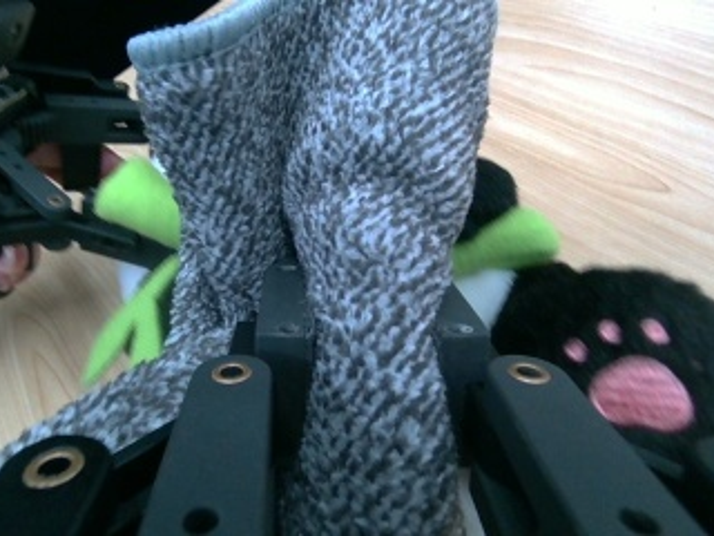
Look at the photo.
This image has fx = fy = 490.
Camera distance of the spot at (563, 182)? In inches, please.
It's 9.9 inches away.
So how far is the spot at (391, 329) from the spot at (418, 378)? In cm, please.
I get 0.8 centimetres.
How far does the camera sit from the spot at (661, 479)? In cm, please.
6.4 centimetres.
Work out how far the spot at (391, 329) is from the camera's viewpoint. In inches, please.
Maybe 2.9 inches.
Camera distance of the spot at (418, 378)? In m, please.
Roughly 0.072 metres from the viewpoint.
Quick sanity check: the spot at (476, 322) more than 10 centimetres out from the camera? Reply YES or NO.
NO.
